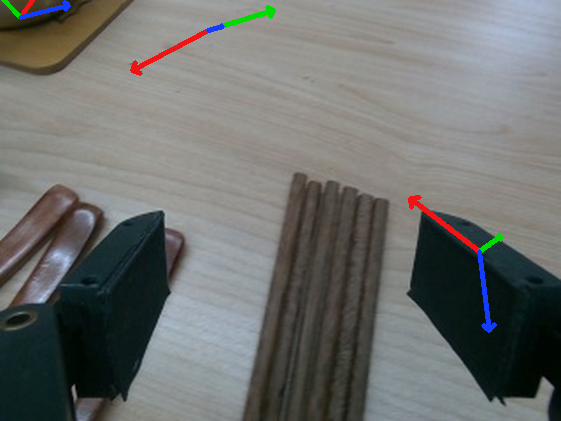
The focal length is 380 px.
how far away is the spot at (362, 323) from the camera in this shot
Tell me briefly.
Approximately 0.148 m.
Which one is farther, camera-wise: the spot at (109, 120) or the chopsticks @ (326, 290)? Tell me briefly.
The spot at (109, 120), I'd say.
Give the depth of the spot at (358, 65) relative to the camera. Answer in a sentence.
The spot at (358, 65) sits about 0.246 m away.
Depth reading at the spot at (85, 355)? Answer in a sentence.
It's roughly 0.065 m from the lens.
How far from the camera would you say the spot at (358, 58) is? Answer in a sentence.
I'd say 0.250 m.
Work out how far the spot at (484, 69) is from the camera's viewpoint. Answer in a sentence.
I'd estimate 0.254 m.
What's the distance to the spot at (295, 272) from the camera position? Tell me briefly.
About 0.158 m from the camera.
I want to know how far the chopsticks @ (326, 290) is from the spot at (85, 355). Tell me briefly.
roughly 0.105 m
